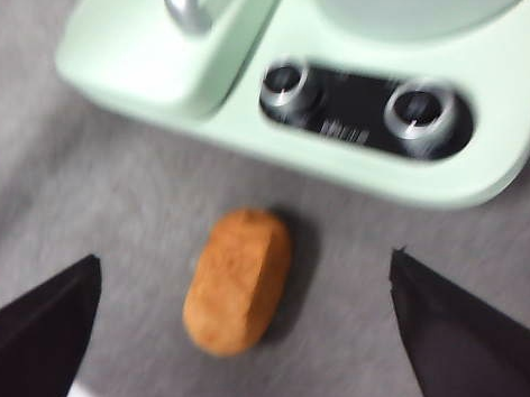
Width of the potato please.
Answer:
Approximately 2.2 inches
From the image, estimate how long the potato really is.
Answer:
Approximately 3.6 inches
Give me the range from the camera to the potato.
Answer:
Approximately 12.1 inches
